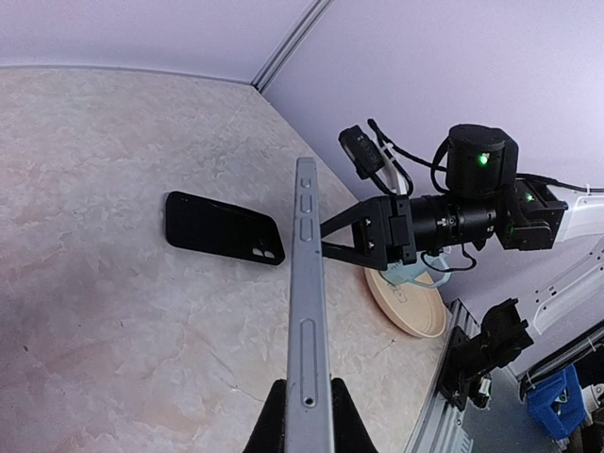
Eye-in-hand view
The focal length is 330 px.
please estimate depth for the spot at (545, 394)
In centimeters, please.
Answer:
57cm.
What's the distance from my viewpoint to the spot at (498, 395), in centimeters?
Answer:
54cm.
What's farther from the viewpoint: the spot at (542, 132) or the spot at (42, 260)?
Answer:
The spot at (542, 132).
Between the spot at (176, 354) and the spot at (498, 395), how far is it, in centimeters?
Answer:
63cm.
